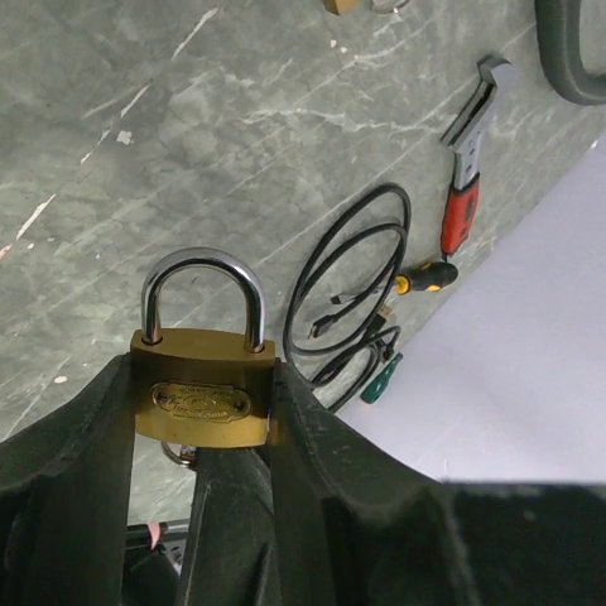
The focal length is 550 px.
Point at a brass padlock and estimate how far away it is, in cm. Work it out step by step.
Location: (200, 369)
Endpoints: (130, 347), (274, 347)
Apparent size = 274 - 130 = 144 px
Real size: about 3.6 cm
Depth = focal length * real size / apparent size = 550 * 3.6 / 144 = 13.8 cm
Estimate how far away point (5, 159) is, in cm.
19.9
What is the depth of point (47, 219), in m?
0.228
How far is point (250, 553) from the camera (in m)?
0.167
